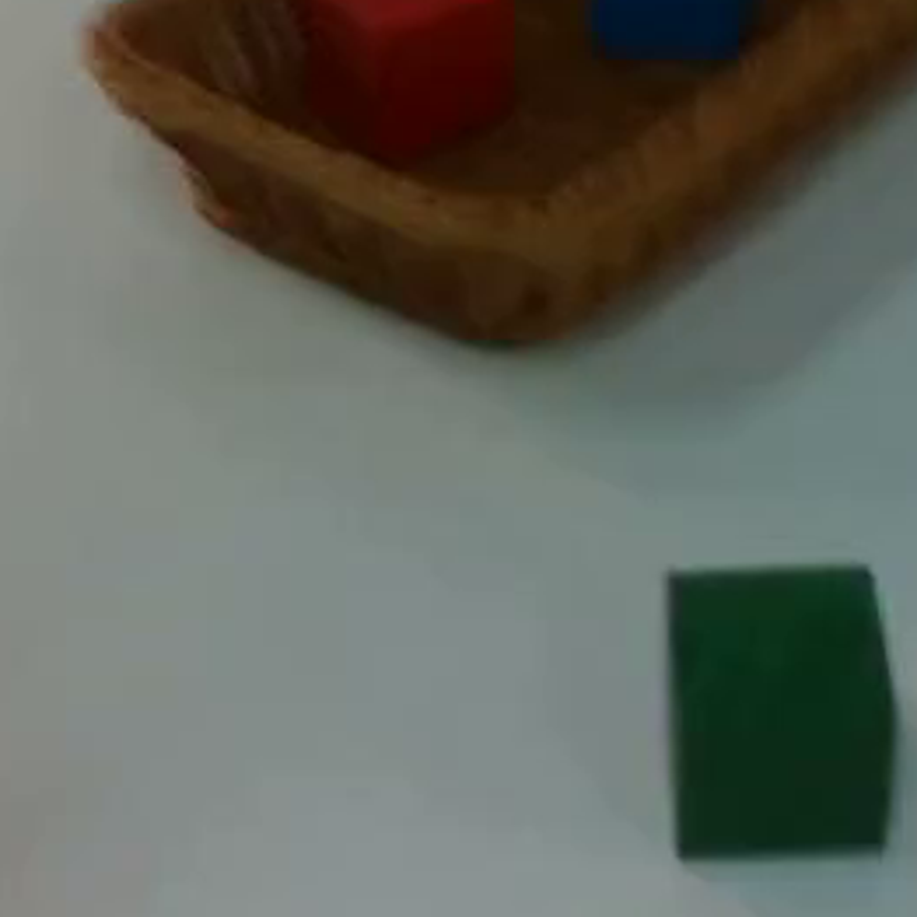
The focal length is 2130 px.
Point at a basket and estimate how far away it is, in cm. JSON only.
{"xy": [505, 239], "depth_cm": 56.8}
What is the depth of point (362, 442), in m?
0.61
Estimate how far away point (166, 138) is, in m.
0.64
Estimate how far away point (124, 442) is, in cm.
61.1
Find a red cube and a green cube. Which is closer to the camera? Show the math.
Red cube: at (411, 22), depth ≈ 65.5 cm
Green cube: at (785, 705), depth ≈ 46.8 cm
Depths: 46.8 < 65.5
Closer to the camera: green cube
